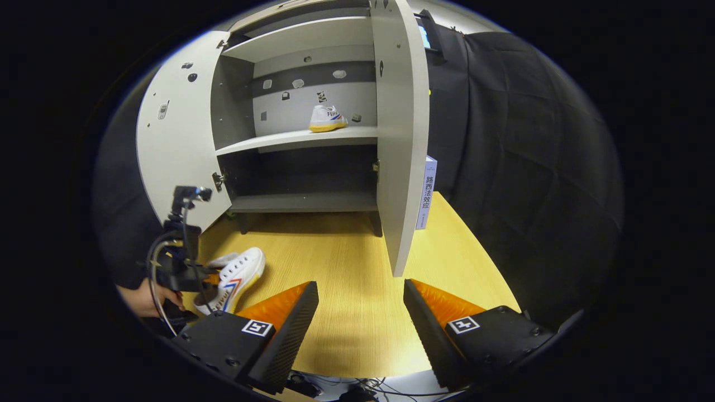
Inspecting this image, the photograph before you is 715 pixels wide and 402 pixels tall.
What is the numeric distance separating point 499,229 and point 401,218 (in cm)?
87.2

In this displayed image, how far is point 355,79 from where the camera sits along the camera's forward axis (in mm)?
496

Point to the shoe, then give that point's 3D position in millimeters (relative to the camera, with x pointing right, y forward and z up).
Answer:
[237,276], at (-242, 272, -163)

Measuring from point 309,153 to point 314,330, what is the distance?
685 mm

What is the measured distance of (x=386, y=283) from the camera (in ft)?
1.222

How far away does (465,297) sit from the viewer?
30.0 centimetres

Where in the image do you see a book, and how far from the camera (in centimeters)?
(427, 192), 48.7 centimeters

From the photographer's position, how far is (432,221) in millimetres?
584

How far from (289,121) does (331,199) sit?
0.414 meters

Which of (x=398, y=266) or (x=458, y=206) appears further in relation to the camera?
(x=458, y=206)

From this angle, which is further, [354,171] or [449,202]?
[449,202]

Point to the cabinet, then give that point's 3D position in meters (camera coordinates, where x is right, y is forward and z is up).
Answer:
[296,111], at (-0.235, 0.569, 0.409)

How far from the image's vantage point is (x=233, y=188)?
1.612ft

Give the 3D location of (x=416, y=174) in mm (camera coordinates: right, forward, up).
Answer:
(57, 163, 34)

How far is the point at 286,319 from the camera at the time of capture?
80 mm

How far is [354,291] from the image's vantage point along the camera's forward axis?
35.5 cm

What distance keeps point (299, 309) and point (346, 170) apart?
674 mm

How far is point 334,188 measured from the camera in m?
0.557

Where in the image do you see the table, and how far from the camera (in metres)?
(357, 262), 0.438 metres

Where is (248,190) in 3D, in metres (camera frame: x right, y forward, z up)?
(-0.407, 0.577, 0.065)

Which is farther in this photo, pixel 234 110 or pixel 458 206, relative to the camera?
pixel 458 206
